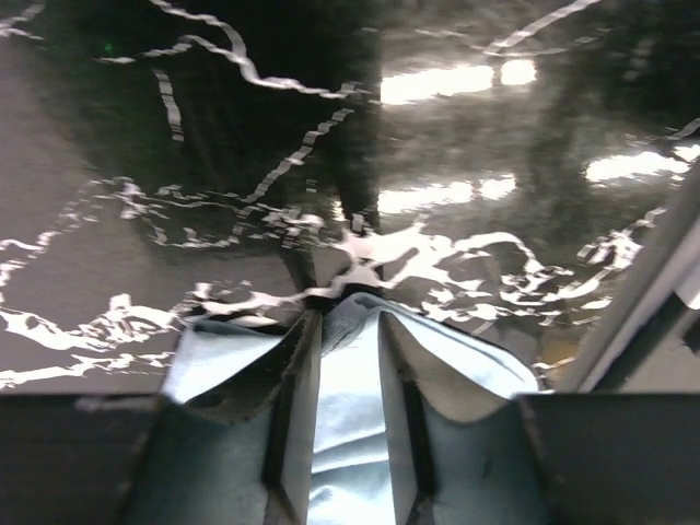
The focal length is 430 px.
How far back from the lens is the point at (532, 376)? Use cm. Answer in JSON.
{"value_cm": 21.2}
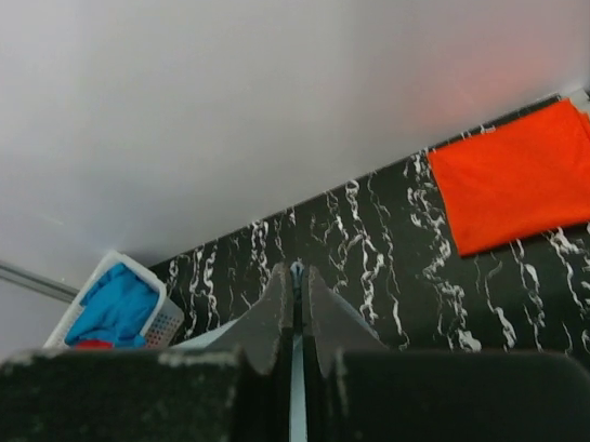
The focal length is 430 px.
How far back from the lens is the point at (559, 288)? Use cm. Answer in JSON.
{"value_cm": 54.2}
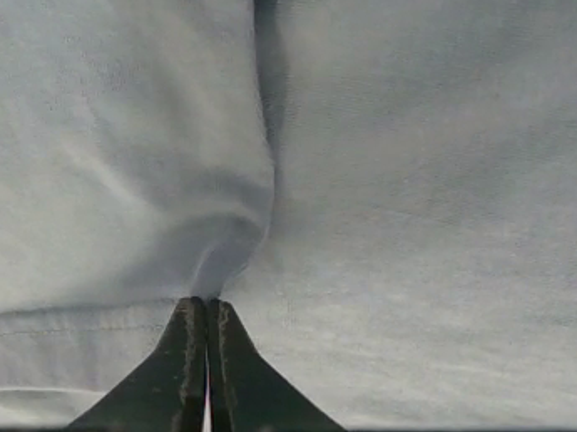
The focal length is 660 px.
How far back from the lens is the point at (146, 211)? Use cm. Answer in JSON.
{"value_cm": 15.9}
